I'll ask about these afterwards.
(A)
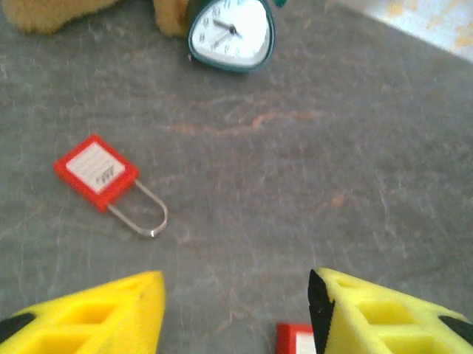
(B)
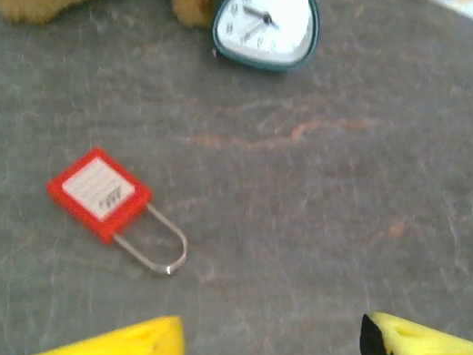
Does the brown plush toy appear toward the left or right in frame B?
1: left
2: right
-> 1
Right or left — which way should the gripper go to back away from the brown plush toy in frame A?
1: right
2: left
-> 1
